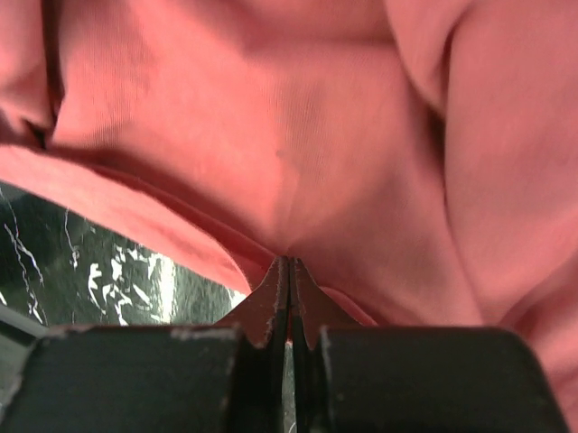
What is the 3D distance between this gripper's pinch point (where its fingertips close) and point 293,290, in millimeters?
41

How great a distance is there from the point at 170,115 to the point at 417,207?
10.2cm

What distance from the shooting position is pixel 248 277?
148 mm

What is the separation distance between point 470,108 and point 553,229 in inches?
1.72

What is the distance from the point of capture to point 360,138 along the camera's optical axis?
0.383 ft

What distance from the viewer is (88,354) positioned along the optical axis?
1.29 inches

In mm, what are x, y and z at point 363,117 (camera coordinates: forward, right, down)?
(114, 23, -33)

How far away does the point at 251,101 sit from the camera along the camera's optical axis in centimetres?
12.6

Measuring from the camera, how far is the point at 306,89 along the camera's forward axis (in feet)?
0.381

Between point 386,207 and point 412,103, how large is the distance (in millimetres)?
35

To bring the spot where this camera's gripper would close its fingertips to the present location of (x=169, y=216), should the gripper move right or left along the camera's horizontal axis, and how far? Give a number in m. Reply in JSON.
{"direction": "left", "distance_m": 0.051}

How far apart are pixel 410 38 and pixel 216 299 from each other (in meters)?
0.145

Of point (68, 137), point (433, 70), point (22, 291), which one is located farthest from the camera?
point (22, 291)

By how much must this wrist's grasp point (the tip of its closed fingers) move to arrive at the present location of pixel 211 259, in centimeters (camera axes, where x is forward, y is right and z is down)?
(0.6, -3.4, -0.2)

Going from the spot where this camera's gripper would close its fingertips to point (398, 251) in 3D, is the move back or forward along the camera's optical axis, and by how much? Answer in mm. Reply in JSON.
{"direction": "back", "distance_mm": 24}

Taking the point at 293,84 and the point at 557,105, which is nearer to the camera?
the point at 557,105

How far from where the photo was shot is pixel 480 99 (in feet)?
0.308

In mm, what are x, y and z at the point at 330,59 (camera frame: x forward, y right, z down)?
(110, 12, -50)

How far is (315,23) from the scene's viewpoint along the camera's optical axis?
109mm

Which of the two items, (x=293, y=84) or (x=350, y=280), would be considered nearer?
(x=293, y=84)

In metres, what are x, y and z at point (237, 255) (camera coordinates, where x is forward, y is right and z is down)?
(0.149, -0.023, 0.015)

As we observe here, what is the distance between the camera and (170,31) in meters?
0.125

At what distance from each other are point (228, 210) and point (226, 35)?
6.7 cm

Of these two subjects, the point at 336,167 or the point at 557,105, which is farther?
the point at 336,167

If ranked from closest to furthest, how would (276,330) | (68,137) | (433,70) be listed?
(276,330) < (433,70) < (68,137)

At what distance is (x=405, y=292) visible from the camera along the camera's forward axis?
0.130 m
